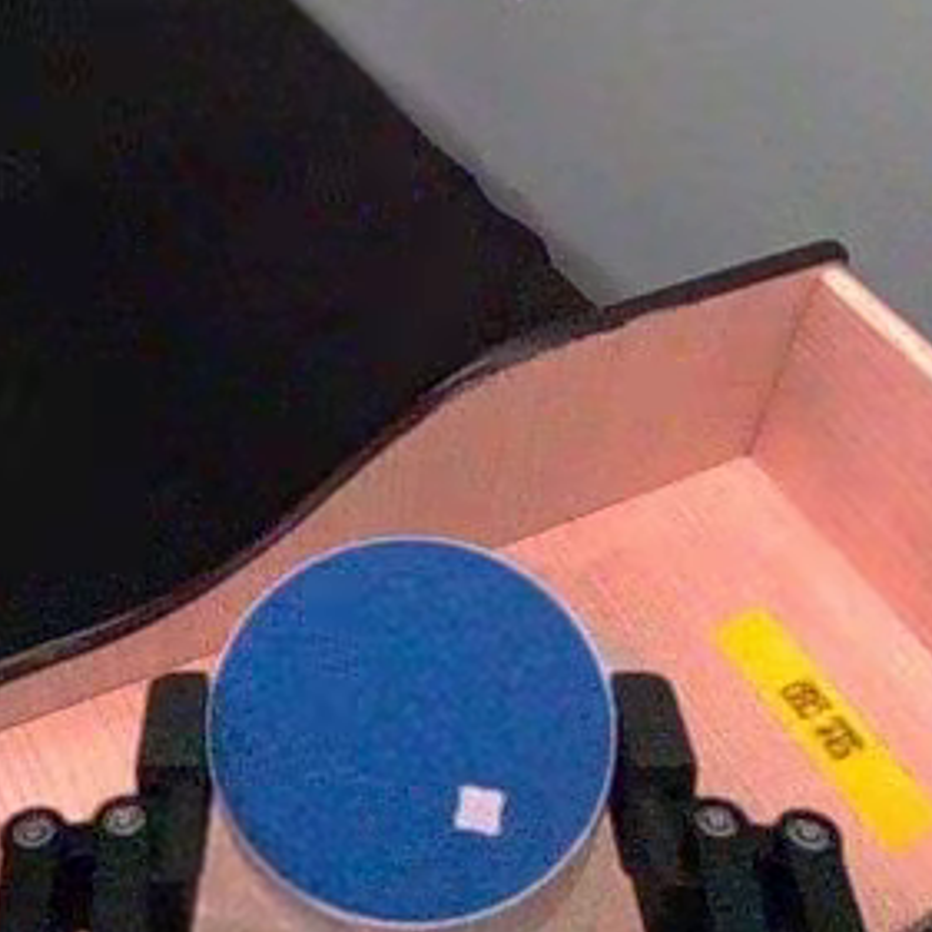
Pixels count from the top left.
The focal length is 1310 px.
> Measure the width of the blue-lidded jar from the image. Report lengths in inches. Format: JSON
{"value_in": 1.8}
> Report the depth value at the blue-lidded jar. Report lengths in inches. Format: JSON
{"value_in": 5.9}
